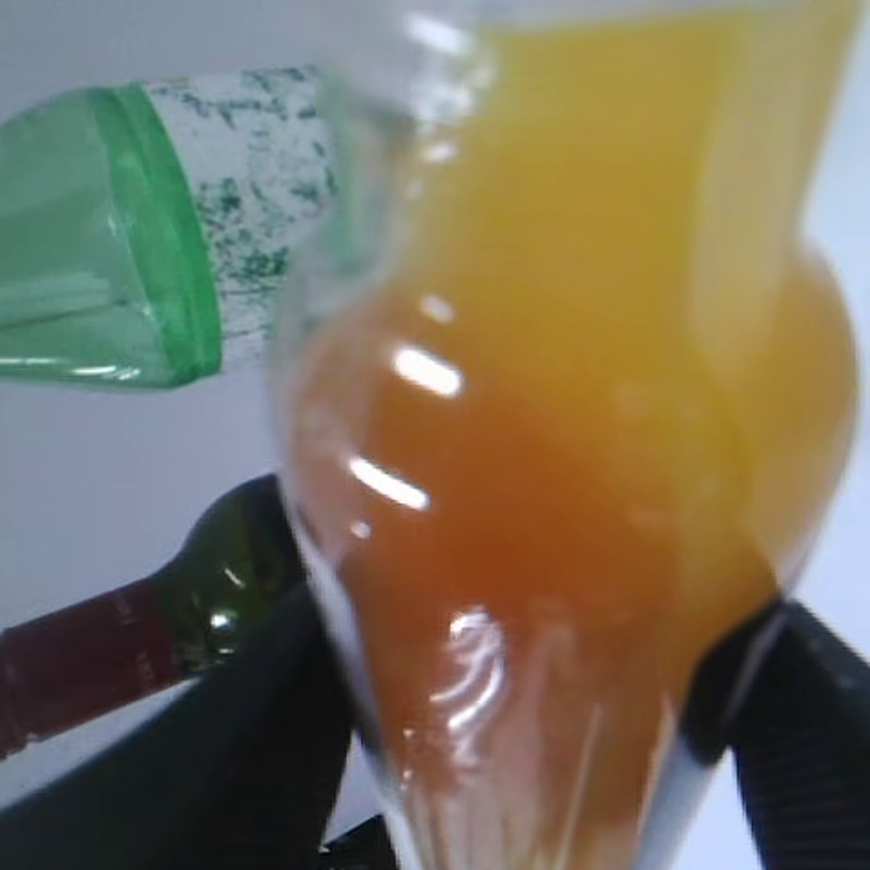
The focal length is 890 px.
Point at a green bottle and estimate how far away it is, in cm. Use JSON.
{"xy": [121, 227], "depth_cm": 16.0}
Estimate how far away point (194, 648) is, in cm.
23.3
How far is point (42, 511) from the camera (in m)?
0.377
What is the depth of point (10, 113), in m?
0.305
